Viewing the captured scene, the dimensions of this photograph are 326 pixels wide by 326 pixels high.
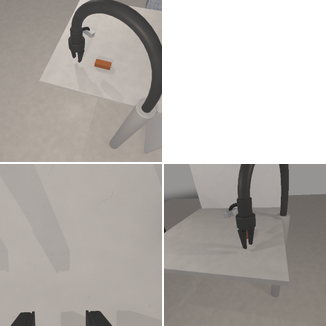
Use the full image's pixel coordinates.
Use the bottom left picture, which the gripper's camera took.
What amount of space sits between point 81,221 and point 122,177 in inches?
1.56

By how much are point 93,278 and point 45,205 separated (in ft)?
0.204

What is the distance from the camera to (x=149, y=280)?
163mm

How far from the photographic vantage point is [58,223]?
0.149 meters

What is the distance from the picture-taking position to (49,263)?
0.155 m

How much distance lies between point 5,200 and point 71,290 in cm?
7.9

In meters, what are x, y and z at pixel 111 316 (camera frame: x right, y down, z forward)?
(0.023, 0.054, 0.167)

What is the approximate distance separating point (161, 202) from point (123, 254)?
0.140 ft

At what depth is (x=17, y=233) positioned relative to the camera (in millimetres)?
148

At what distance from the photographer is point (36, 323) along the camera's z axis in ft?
0.536

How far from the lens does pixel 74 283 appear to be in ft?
0.523

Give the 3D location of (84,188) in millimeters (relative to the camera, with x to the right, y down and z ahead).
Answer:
(2, -37, 146)

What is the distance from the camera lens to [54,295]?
0.160 m

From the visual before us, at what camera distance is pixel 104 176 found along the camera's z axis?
0.478 ft

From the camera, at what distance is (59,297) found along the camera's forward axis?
16.1 centimetres

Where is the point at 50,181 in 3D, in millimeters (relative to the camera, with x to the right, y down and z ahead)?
(-20, -42, 143)

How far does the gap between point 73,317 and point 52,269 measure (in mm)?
41
